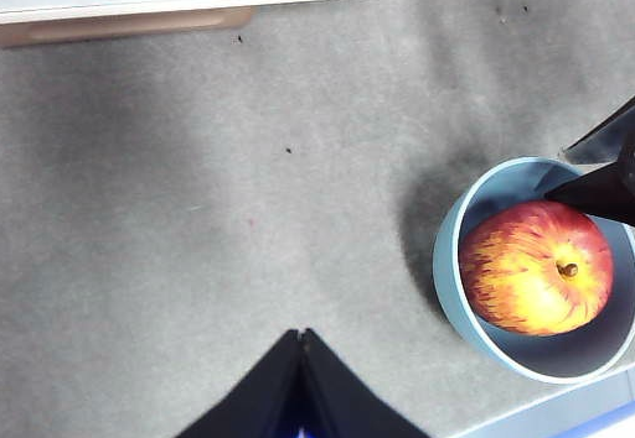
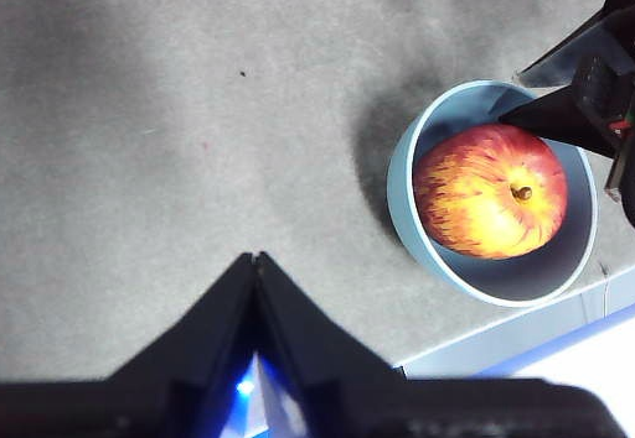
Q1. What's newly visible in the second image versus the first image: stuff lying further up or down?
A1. down

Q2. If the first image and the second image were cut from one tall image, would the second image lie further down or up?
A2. down

